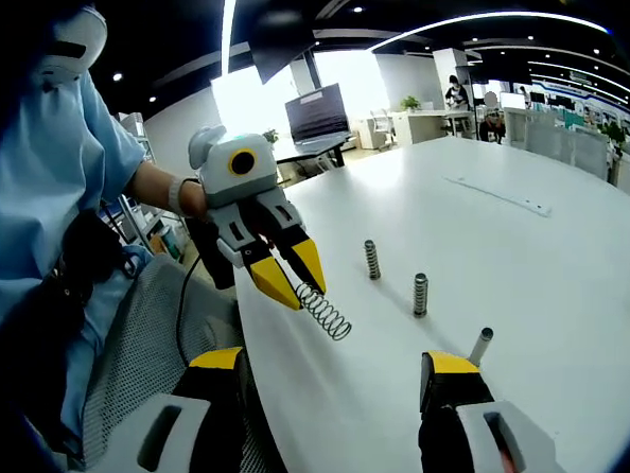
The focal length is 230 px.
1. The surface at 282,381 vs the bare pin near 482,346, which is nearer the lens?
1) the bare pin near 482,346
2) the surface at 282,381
1
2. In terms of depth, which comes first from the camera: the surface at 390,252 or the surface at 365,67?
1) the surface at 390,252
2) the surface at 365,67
1
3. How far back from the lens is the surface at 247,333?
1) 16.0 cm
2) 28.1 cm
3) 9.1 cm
2
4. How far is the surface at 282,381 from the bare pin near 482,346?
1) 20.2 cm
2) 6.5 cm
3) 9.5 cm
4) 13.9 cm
1
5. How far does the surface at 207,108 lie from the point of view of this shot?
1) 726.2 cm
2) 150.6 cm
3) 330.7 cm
3
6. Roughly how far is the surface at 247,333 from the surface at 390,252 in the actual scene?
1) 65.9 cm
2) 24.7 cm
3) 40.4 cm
2
